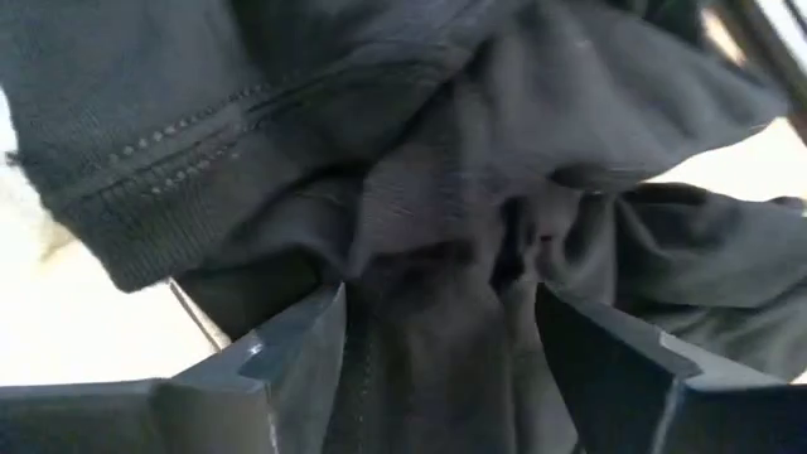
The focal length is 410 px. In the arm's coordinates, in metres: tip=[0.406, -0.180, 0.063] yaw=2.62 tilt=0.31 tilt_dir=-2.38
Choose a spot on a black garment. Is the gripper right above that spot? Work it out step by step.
Black garment: pixel (429, 189)
Where the gripper would land: (451, 296)
Error right in the picture ≈ -0.010 m
Error up in the picture ≈ 0.028 m
Picture right, in the arm's axes = (cos(yaw), sin(yaw)) = (cos(2.62), sin(2.62)) = (-0.867, 0.498)
Picture up, in the arm's axes = (-sin(yaw), cos(yaw)) = (-0.498, -0.867)
Move = error right × picture right + error up × picture up = -0.010 × (-0.867, 0.498) + 0.028 × (-0.498, -0.867) = (-0.005, -0.029) m
Goal = tip + move = (0.406, -0.180) + (-0.005, -0.029) = (0.401, -0.209) m
Length of the move = √((-0.005)² + (-0.029)²) = 0.029 m
Lined up (within 0.02 m)? 0.029 ≥ 0.02, so no
